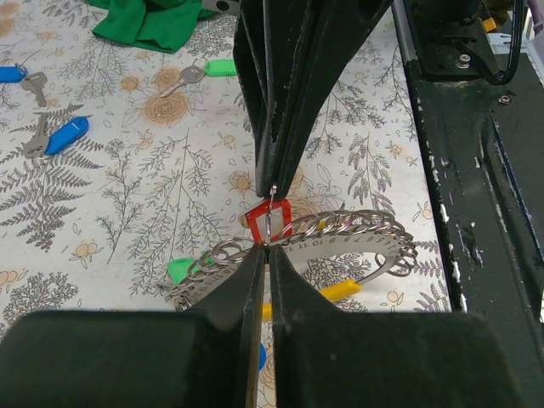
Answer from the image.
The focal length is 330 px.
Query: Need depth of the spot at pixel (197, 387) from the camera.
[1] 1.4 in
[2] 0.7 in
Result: [1] 1.4 in
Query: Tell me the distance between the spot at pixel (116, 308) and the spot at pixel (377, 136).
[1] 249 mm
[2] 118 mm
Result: [1] 249 mm
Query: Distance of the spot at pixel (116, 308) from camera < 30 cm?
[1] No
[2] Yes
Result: [2] Yes
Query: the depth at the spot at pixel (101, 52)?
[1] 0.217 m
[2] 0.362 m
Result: [2] 0.362 m
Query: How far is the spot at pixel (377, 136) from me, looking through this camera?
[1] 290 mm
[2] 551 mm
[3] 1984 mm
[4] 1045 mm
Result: [1] 290 mm
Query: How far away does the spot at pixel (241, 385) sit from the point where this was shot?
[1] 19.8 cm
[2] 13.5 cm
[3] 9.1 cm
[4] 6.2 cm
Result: [4] 6.2 cm
